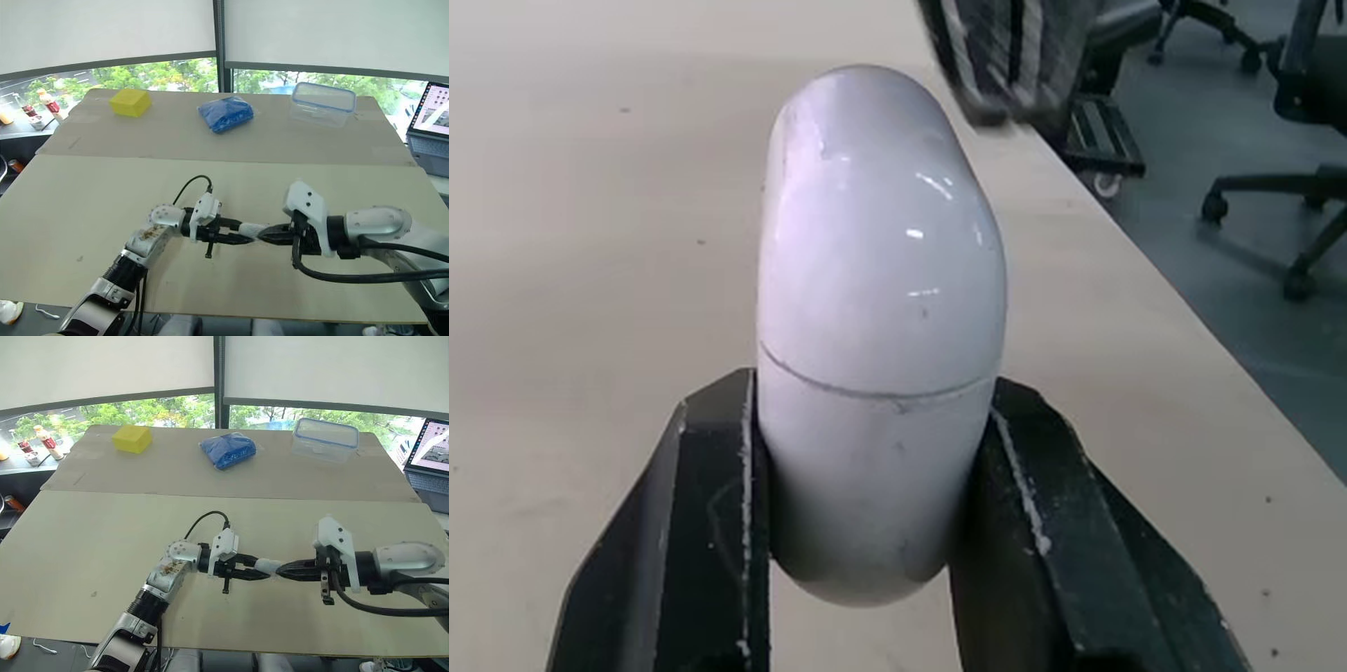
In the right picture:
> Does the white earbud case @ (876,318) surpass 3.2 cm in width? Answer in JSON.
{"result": false}
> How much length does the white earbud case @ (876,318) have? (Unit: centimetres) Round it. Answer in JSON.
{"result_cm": 5}
